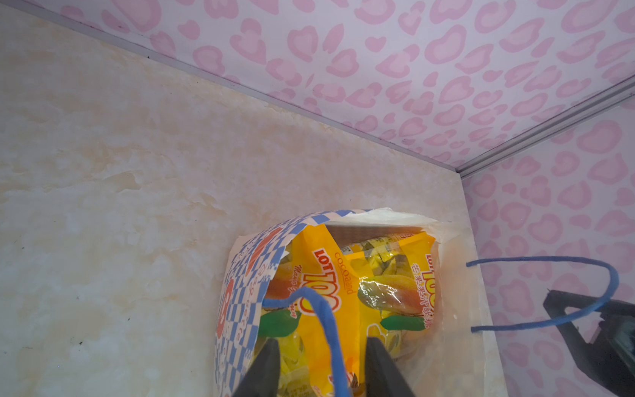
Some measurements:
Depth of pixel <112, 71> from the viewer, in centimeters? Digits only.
42.0
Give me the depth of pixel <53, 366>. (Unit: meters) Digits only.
0.279
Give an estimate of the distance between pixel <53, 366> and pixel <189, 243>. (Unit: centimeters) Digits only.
18.1
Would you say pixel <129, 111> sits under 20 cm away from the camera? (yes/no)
No
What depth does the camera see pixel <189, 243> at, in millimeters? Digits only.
385
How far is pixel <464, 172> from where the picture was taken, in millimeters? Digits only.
837
